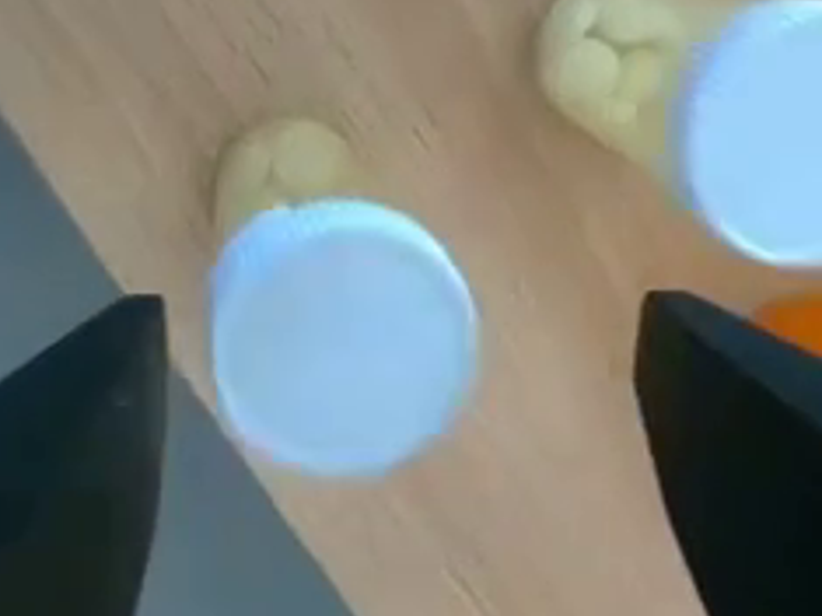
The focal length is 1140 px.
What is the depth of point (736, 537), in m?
0.09
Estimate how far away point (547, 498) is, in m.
0.19
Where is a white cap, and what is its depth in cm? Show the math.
Position in the image: (341, 288)
Edges: (211, 337), (477, 337)
Apparent size = 477 - 211 = 266 px
Actual size ≈ 2.6 cm
Distance = focal length × actual size / apparent size = 1140 × 2.6 / 266 = 11.1 cm
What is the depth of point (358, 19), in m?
0.16
